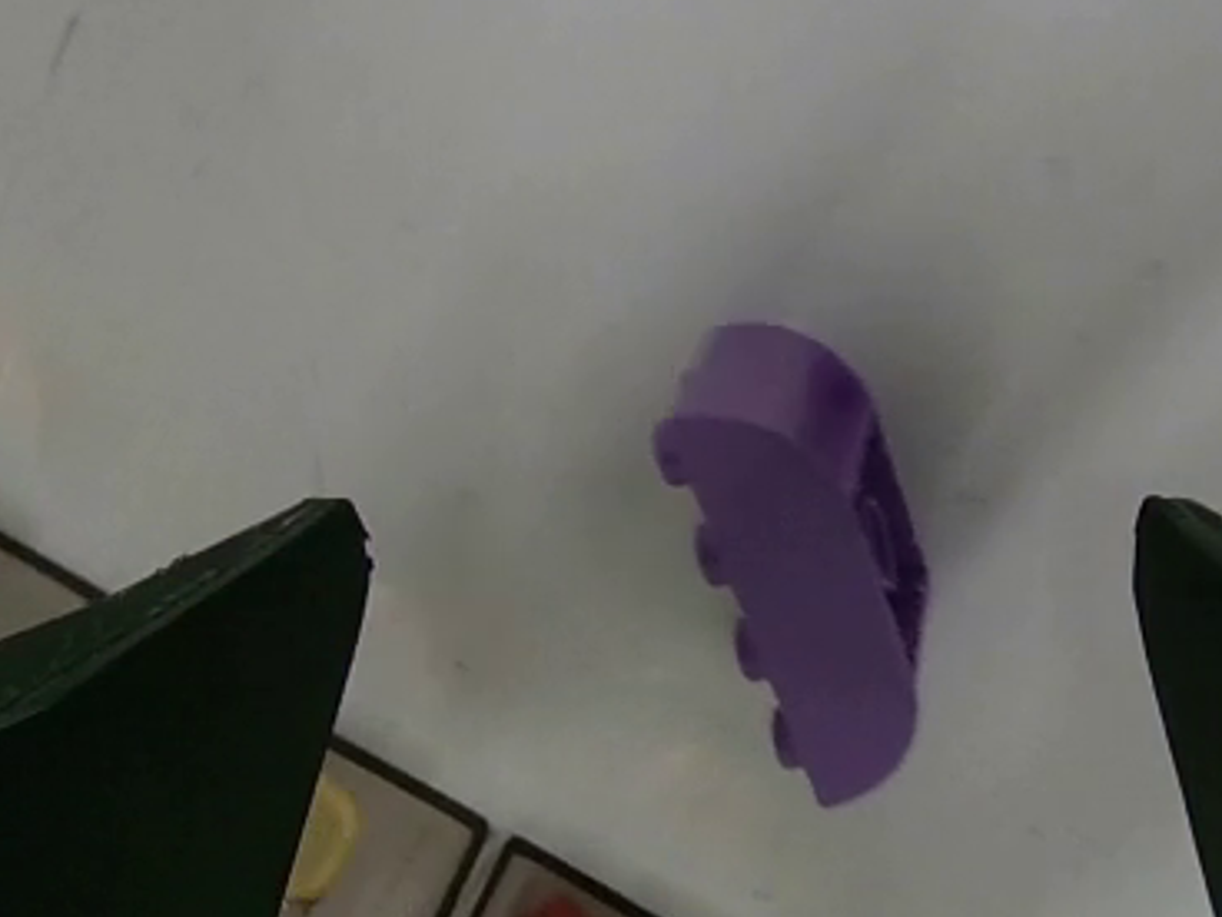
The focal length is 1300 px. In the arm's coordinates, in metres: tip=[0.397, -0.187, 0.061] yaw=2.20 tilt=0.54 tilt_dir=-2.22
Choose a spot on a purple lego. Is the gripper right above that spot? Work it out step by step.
Purple lego: pixel (768, 433)
Going straight down, the gripper lands at: (762, 472)
Error right in the picture ~ 0.000 m
Error up in the picture ~ 0.005 m
Picture right, in the arm's axes = (cos(yaw), sin(yaw)) = (cos(2.20), sin(2.20)) = (-0.589, 0.808)
Picture up, in the arm's axes = (-sin(yaw), cos(yaw)) = (-0.808, -0.589)
Move = error right * picture right + error up * picture up = 0.000 * (-0.589, 0.808) + 0.005 * (-0.808, -0.589) = (-0.004, -0.003) m
New position = tip + move = (0.397, -0.187) + (-0.004, -0.003) = (0.393, -0.190) m
Length of the move = sqrt((-0.004)**2 + (-0.003)**2) = 0.005 m
Lined up (within 0.02 m)? 0.005 < 0.02, so yes
